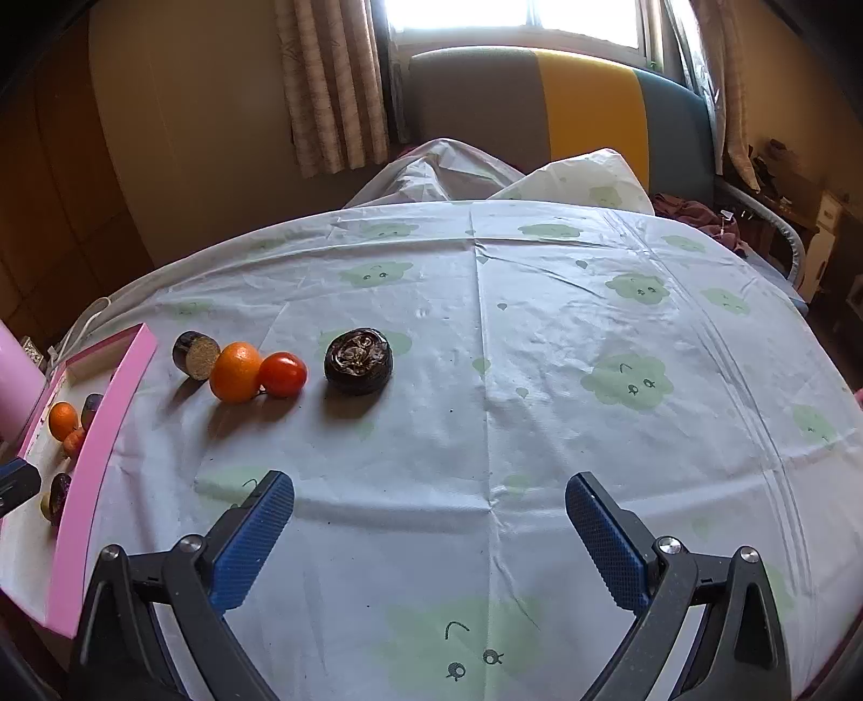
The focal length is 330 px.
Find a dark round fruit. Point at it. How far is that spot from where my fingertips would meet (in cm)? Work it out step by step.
Where the fingertips would meet: pixel (431, 467), depth ~ 12.9 cm
Dark round fruit: pixel (357, 363), depth ~ 18.0 cm
Forward = object depth - fingertip depth = 18.0 - 12.9 = 5.1 cm
Right of the fingertips ~ -4.0 cm
Down from the fingertips ~ -4.3 cm
Total distance = sqrt(forward**2 + right**2 + down**2) = sqrt(5.1**2 + (-4.0)**2 + (-4.3)**2) = 7.8 cm
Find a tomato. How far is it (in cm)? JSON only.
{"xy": [283, 373], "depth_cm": 18.4}
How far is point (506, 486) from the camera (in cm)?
14.2
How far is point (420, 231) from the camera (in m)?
0.337
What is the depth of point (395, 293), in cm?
26.0
